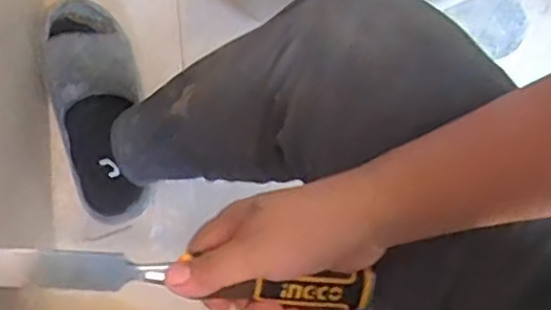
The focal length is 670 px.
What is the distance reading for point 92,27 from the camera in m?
0.838

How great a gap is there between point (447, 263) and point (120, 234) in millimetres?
472

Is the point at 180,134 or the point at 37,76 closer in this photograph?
the point at 180,134

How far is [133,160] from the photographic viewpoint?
0.716m

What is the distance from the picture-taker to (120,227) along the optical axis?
2.691 ft

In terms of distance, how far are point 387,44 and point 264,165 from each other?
163 mm

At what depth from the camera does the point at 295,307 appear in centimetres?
44.6

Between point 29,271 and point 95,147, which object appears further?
point 95,147

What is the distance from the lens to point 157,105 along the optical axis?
26.48 inches

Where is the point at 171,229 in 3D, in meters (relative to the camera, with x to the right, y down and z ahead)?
(-0.130, 0.093, 0.825)

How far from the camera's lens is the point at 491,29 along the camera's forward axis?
0.887 meters

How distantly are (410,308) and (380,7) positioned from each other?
207 millimetres

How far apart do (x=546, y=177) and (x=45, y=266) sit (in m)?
0.296

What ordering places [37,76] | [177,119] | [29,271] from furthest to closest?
[37,76] → [177,119] → [29,271]

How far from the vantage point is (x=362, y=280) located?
45.3 cm

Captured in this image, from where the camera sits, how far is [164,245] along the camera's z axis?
83.0cm

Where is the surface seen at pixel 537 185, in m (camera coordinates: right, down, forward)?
(0.148, 0.017, 0.397)

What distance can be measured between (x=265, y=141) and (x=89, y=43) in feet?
1.248

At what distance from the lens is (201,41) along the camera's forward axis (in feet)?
2.979

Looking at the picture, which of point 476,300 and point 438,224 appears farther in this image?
point 476,300

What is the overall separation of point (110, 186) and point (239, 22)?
10.99 inches

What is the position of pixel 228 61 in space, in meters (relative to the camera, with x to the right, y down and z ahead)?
(-0.042, -0.083, 0.588)

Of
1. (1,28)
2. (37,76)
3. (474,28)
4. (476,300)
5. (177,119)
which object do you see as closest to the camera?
(476,300)
